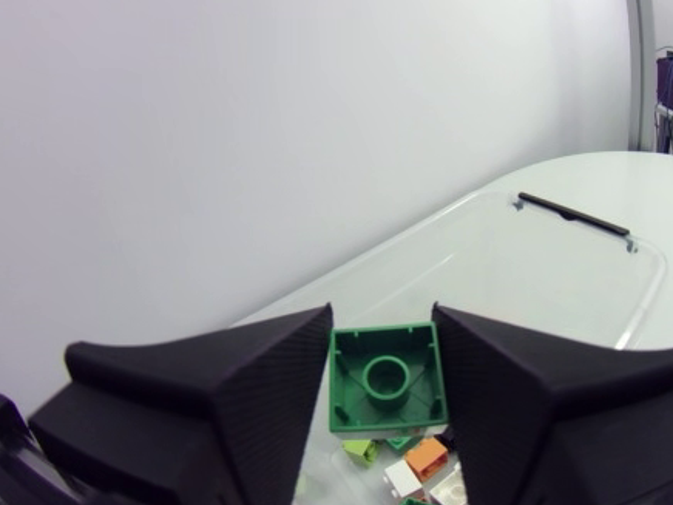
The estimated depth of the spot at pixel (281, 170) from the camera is 478 millimetres.
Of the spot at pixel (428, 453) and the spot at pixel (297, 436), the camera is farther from the spot at pixel (428, 453).
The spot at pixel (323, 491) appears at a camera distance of 277 millimetres.
